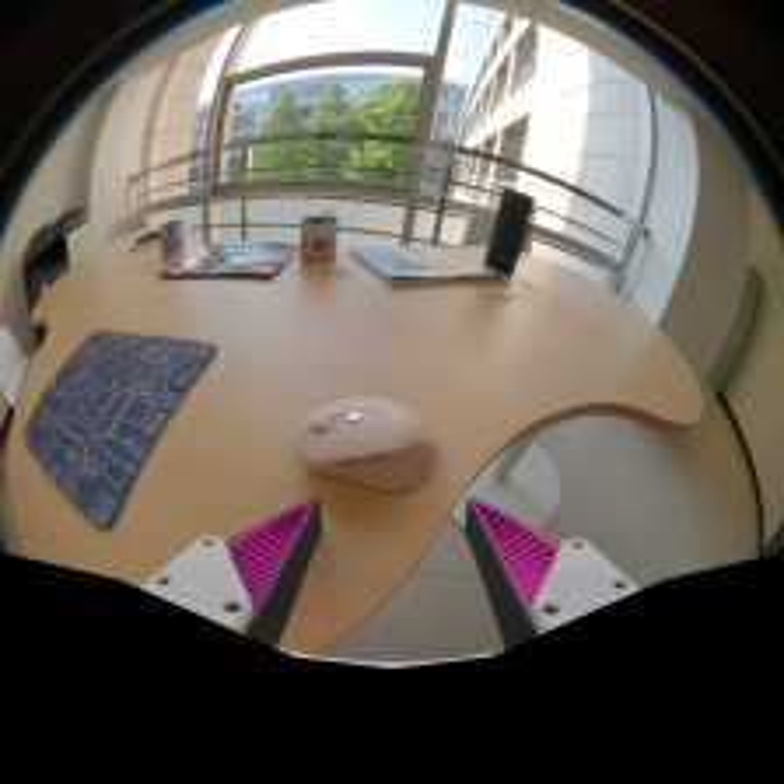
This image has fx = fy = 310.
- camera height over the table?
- The camera is at 206 mm.
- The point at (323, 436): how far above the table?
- Its height is 27 mm.
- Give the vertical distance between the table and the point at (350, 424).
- Its height is 35 mm.
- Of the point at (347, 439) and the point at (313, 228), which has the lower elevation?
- The point at (347, 439) is lower.
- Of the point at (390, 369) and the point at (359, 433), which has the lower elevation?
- It's the point at (390, 369).
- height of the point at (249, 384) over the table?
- It's 0 mm up.
